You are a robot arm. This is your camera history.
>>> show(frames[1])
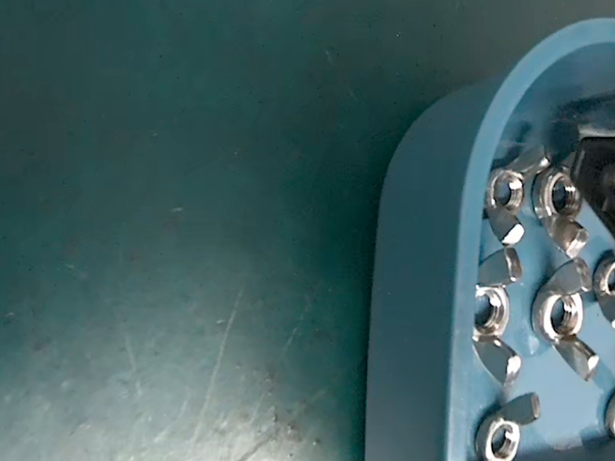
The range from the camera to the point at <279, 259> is 18 cm.
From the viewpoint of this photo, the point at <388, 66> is 19 cm away.
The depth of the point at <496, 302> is 20 cm.
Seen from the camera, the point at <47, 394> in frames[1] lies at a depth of 16 cm.
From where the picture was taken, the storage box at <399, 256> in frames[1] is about 16 cm away.
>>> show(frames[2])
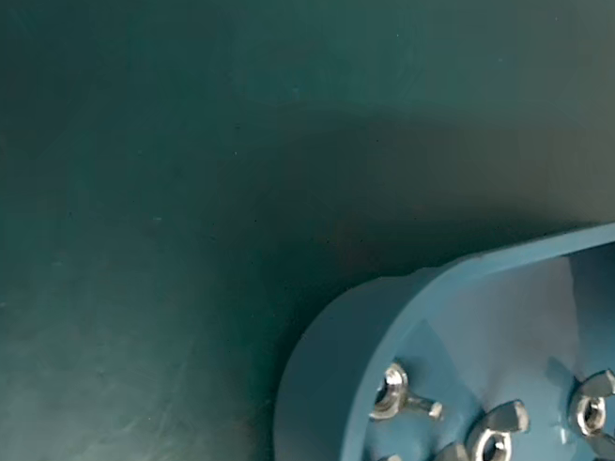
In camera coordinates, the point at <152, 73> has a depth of 19 cm.
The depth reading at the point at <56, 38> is 18 cm.
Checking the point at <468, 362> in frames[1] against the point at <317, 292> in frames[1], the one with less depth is the point at <468, 362> in frames[1].
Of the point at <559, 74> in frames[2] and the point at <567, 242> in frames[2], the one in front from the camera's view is the point at <567, 242> in frames[2].
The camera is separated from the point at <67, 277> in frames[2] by 18 cm.
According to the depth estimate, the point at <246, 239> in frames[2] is 20 cm from the camera.
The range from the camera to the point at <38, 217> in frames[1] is 16 cm.
